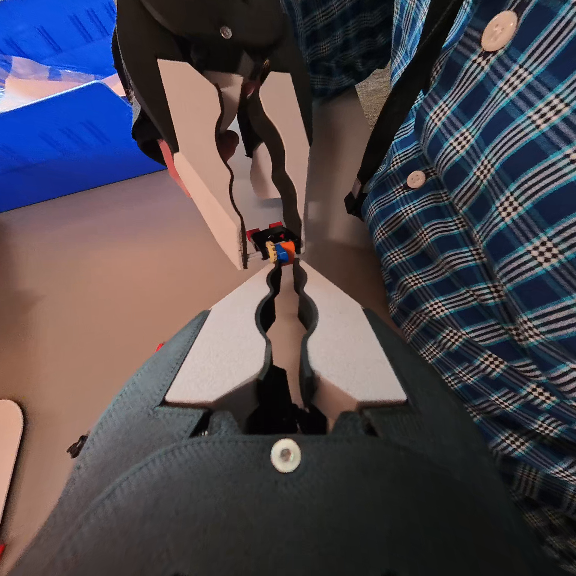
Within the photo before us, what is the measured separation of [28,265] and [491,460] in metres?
0.424

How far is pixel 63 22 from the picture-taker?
0.978 ft

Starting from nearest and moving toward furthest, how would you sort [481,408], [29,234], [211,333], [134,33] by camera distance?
[211,333] → [134,33] → [481,408] → [29,234]

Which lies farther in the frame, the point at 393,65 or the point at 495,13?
the point at 393,65

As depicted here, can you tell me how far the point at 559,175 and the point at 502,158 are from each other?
2.0 cm

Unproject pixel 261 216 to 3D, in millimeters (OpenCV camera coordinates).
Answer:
(-28, -75, 254)

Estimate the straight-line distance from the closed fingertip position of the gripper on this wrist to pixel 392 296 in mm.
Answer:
90

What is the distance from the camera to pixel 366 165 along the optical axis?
0.170 metres

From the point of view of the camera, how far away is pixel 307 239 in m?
0.237

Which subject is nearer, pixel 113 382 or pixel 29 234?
pixel 113 382

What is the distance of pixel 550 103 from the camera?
79mm

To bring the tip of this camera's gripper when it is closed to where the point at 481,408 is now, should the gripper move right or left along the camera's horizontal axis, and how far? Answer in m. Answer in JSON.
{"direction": "right", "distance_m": 0.114}

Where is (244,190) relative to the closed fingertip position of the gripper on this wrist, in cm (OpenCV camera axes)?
(-4.8, -9.3, 11.7)

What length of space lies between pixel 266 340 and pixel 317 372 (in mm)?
20

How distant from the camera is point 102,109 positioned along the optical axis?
0.703 ft

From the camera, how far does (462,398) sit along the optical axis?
0.503 feet

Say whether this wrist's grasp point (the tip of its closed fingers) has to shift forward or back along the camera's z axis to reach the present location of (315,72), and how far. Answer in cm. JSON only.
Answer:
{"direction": "forward", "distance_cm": 9.2}

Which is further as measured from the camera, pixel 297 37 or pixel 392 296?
pixel 297 37

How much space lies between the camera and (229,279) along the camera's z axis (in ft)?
0.779

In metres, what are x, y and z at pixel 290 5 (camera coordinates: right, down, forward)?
(0.002, -0.229, 0.196)

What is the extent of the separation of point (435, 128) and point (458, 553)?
15.3 centimetres

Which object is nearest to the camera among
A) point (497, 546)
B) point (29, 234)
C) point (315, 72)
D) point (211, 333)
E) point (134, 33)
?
point (497, 546)

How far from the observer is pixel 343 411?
0.064 meters

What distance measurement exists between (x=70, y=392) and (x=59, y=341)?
0.055 meters

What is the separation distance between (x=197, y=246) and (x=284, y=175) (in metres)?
0.150

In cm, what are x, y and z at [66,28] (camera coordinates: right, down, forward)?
(-27.9, -32.6, 30.4)

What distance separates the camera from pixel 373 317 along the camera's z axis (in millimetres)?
91
